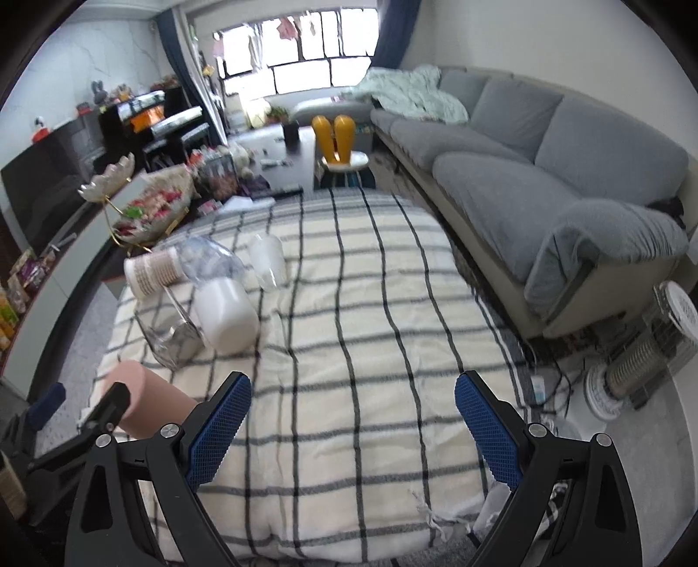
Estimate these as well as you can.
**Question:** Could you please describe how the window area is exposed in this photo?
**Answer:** The window is very bright and looks overexposed.

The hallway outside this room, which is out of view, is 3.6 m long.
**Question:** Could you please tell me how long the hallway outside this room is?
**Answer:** The hallway is 3.6 m long.

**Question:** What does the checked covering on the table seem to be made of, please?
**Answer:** Woven fabric

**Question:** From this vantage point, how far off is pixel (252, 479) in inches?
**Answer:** It's about 7.7 inches away.

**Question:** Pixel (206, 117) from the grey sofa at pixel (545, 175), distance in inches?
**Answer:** roughly 132.4 inches

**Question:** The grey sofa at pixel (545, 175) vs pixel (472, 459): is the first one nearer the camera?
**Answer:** No.

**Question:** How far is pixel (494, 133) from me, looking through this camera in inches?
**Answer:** Around 48.4 inches.

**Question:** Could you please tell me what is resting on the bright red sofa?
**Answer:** The sofa is grey; a pale blanket.

